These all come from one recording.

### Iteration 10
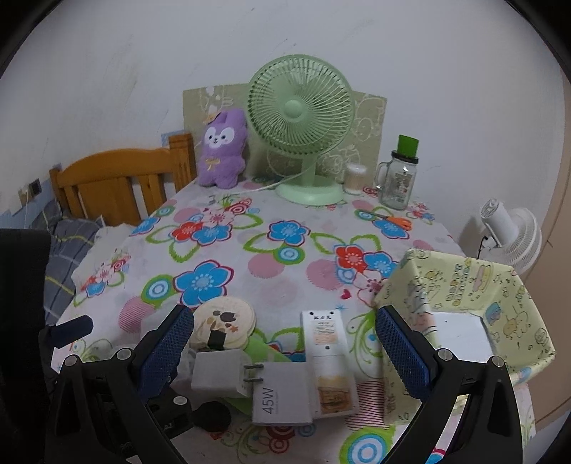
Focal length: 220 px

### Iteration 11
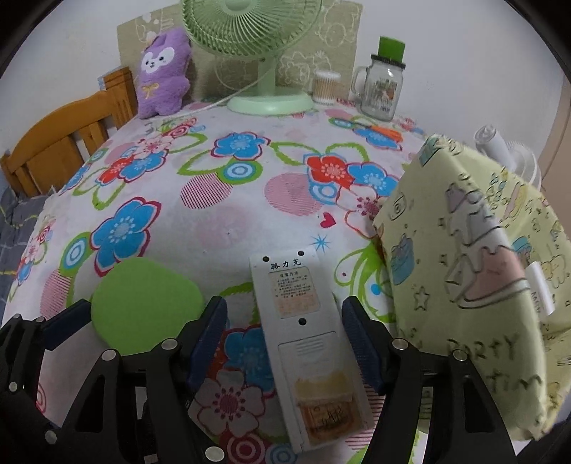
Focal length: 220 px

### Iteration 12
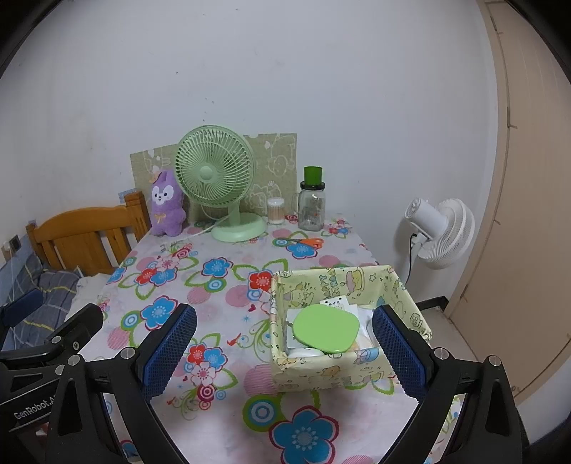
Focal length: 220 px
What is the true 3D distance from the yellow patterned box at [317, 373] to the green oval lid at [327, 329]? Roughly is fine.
About 83 mm
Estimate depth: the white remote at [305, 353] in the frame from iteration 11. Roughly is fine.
About 102 mm
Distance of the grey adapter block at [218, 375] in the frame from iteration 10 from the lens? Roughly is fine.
About 150 mm
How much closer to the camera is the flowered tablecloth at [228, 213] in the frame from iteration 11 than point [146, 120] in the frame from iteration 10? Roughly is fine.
360 mm
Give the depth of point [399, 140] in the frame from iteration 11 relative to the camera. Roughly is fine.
About 314 mm
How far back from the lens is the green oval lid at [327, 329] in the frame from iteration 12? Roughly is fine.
About 282 mm
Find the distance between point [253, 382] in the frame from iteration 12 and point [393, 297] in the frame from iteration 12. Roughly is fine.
About 244 mm
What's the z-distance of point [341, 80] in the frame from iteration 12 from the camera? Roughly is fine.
About 560 mm
